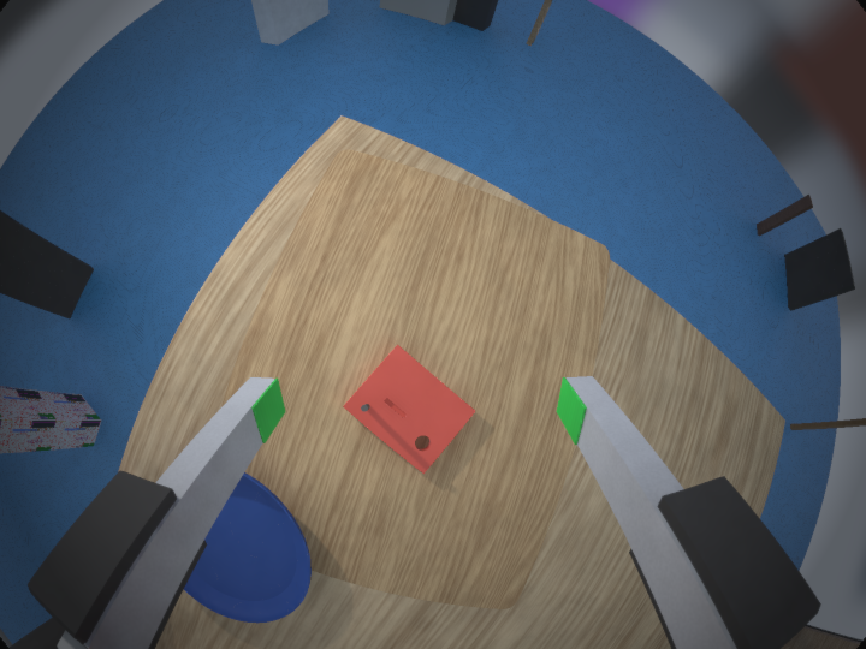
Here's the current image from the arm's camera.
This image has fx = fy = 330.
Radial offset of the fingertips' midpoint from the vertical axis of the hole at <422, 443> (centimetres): 5.1
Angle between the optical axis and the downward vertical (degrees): 14
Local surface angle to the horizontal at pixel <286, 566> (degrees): 0
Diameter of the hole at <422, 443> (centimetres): 1.5
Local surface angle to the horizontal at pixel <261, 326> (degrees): 0
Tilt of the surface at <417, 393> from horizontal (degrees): 0
